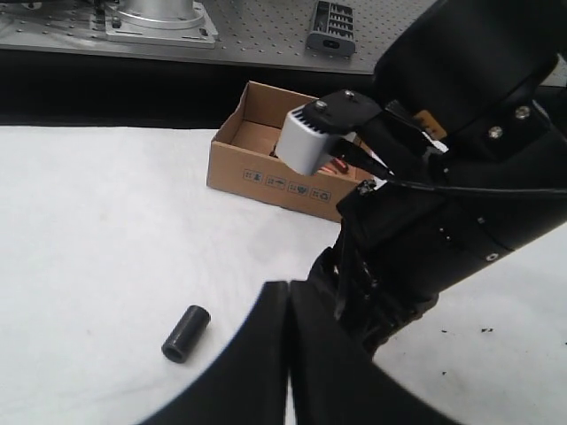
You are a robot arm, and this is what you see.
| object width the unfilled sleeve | 0.7 inches. |
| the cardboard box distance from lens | 15.6 inches. |
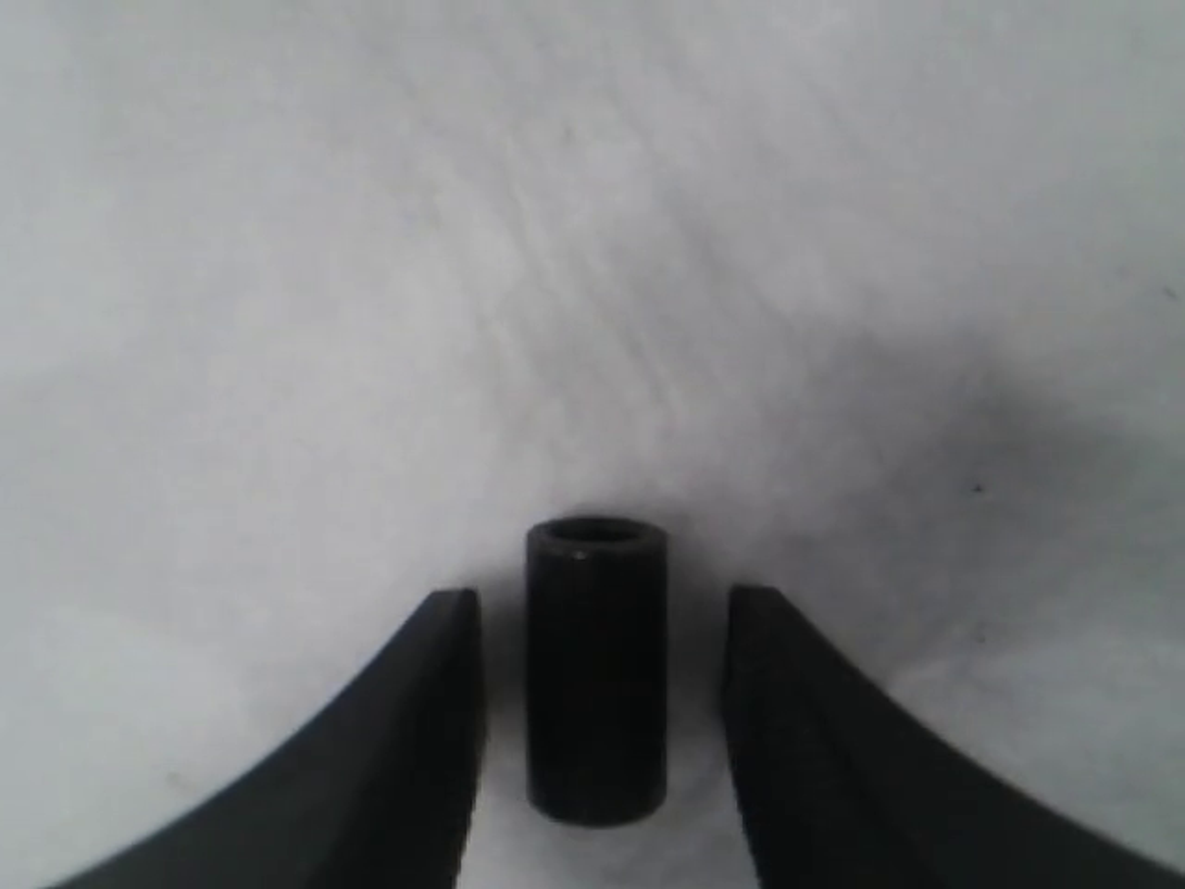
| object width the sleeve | 0.7 inches. |
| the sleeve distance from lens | 4.3 inches. |
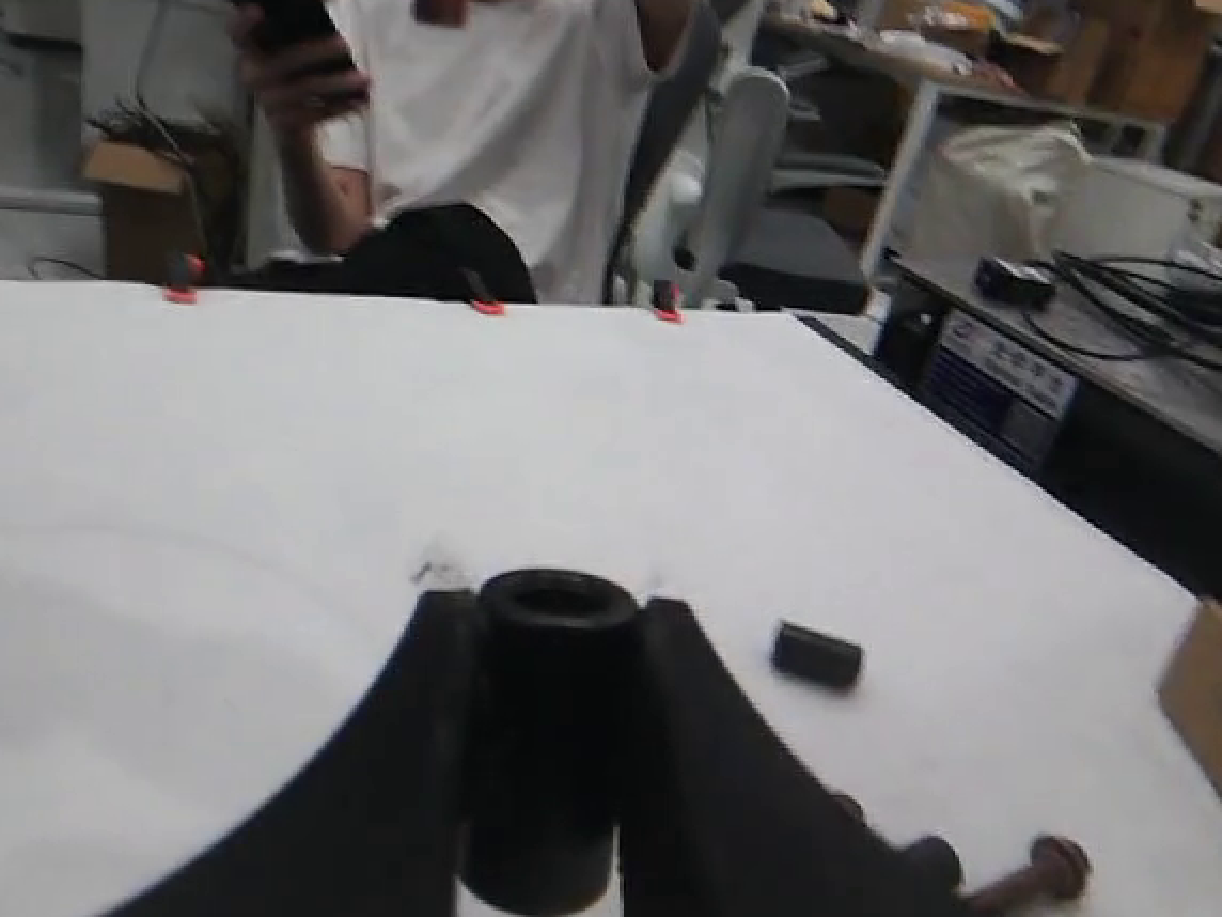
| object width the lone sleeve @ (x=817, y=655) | 0.8 inches. |
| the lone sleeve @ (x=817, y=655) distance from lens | 16.4 inches. |
